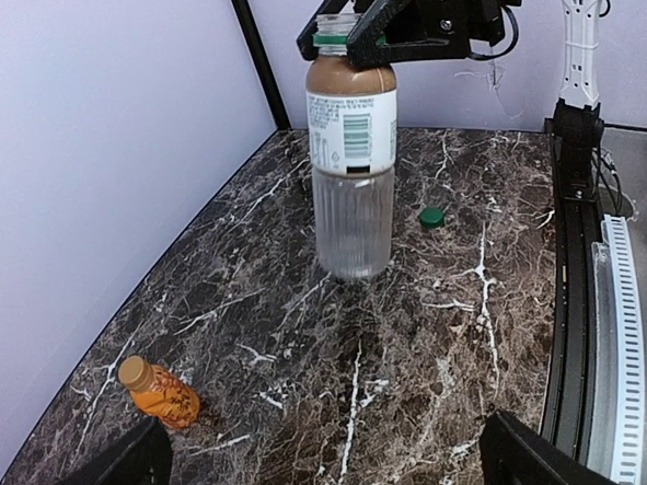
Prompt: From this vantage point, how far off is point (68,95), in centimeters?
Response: 51.9 centimeters

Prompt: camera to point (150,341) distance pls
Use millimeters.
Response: 564 millimeters

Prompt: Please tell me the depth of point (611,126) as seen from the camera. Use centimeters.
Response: 66.0 centimeters

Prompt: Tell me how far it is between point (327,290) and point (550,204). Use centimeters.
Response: 39.7 centimeters

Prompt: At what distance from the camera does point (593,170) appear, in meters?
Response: 0.551 meters

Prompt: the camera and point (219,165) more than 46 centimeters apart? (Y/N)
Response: Y

